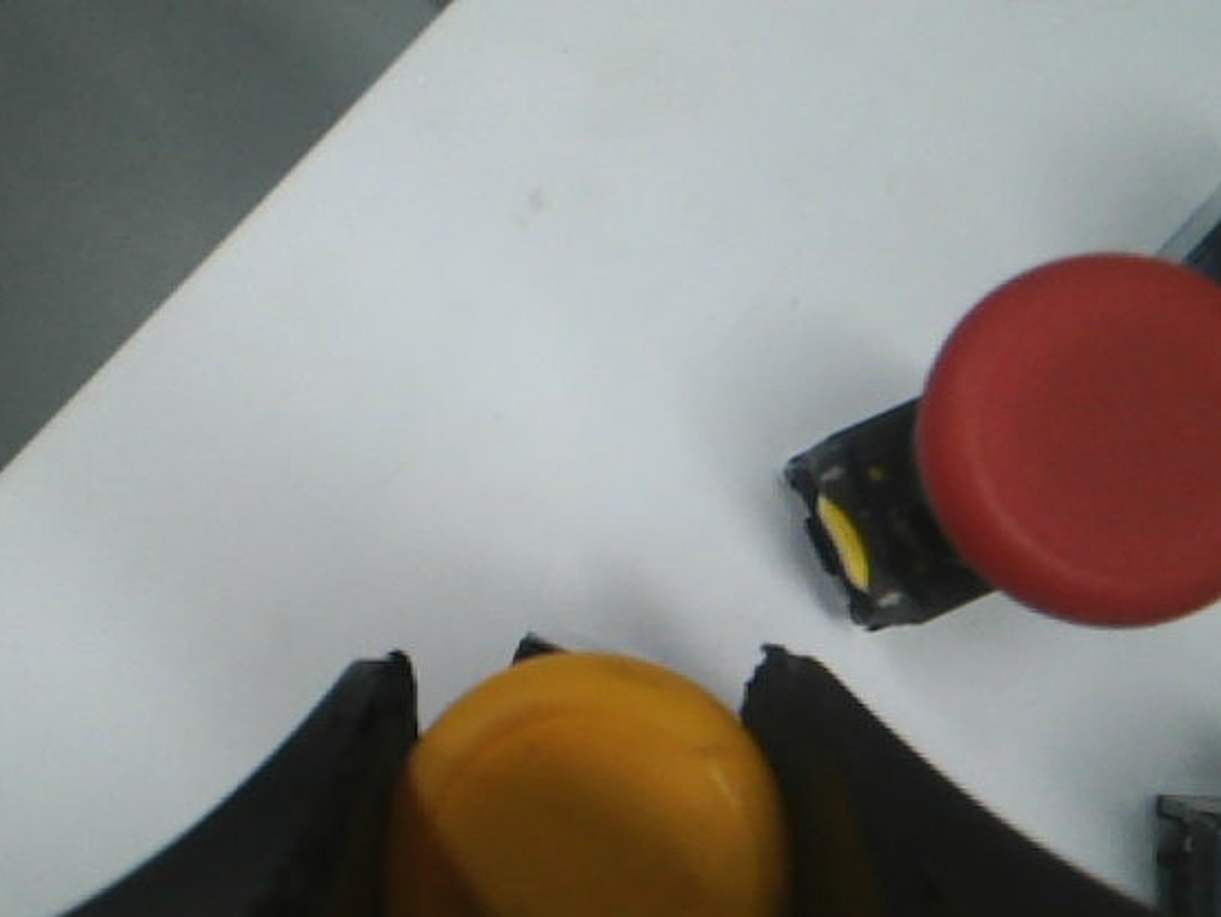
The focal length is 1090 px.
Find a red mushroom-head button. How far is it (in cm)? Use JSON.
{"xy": [1097, 436], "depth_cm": 11.1}
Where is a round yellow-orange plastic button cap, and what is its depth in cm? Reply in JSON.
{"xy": [587, 853], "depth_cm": 10.1}
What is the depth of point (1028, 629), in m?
0.183
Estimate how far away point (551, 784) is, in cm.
10.3
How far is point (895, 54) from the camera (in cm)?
19.7
